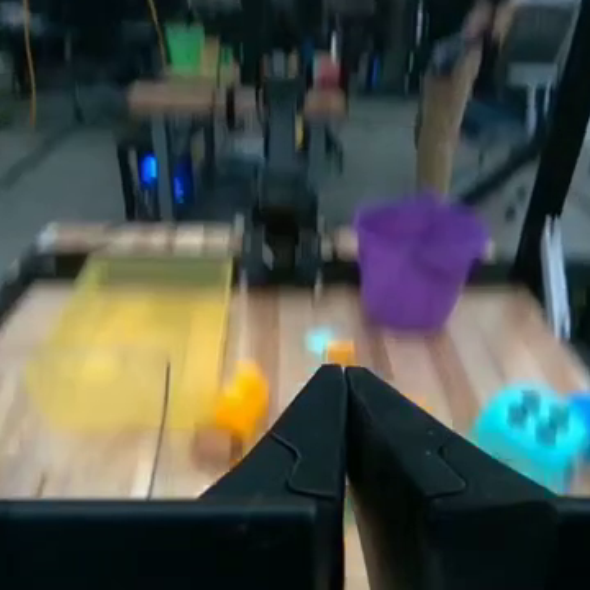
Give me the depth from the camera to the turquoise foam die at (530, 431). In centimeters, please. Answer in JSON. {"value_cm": 44.1}
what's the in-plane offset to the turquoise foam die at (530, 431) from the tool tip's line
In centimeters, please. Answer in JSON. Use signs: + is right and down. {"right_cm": 18.2, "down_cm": 19.8}
